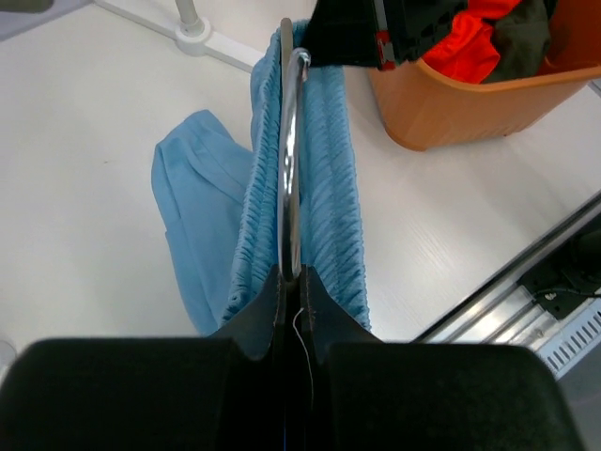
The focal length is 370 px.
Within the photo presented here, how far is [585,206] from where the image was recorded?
52.0 cm

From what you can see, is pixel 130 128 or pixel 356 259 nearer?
pixel 356 259

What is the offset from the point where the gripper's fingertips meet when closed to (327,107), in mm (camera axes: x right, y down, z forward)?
(17, -90, 63)

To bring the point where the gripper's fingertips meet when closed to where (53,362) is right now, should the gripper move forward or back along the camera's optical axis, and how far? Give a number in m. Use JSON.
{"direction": "back", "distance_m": 0.116}

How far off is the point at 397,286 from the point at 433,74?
253 millimetres

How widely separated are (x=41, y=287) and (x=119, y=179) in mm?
166

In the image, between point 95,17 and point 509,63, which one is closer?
point 509,63

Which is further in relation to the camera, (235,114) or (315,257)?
(235,114)

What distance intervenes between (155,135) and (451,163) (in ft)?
1.40

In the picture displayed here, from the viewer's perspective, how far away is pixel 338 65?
0.787ft

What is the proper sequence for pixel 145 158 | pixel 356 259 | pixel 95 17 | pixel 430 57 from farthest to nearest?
pixel 95 17 > pixel 145 158 > pixel 430 57 > pixel 356 259

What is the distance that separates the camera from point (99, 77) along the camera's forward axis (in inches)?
21.47

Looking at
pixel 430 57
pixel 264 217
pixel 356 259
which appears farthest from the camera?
pixel 430 57

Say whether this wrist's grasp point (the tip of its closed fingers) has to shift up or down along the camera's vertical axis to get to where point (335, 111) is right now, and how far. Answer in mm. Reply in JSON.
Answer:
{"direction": "up", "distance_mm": 86}

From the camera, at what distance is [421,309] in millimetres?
465

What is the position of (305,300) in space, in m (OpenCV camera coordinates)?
(0.001, 0.020, 0.104)

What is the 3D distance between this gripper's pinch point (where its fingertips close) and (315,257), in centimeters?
1.6

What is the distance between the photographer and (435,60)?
0.46 m

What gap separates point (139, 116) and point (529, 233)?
578 millimetres

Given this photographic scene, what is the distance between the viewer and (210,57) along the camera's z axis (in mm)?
565

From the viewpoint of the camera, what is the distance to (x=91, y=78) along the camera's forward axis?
54.4 centimetres

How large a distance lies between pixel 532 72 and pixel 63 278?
658 mm

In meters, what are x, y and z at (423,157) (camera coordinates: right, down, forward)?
(0.176, -0.104, 0.530)

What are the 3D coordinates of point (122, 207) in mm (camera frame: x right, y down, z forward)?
(-240, -29, 486)

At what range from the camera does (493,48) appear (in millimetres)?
469

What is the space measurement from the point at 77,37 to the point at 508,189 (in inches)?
27.33

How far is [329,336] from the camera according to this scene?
0.257 feet
